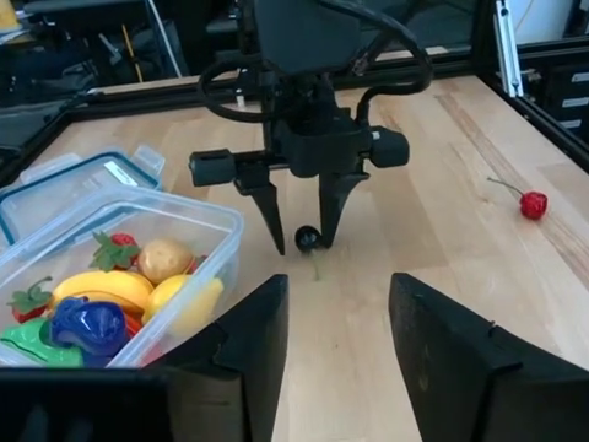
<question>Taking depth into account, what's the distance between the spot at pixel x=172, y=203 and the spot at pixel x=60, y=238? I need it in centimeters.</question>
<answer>Just about 10.4 centimeters.</answer>
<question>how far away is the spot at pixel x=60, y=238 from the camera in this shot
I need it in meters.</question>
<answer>Maybe 0.348 meters.</answer>
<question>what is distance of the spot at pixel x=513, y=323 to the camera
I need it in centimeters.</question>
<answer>Somewhere near 28.4 centimeters.</answer>
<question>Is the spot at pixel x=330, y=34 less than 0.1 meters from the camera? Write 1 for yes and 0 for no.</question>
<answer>0</answer>
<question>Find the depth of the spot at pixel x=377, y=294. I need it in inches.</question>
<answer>Estimated at 12.6 inches.</answer>
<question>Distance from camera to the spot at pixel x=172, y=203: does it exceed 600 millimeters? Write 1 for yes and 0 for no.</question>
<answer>0</answer>
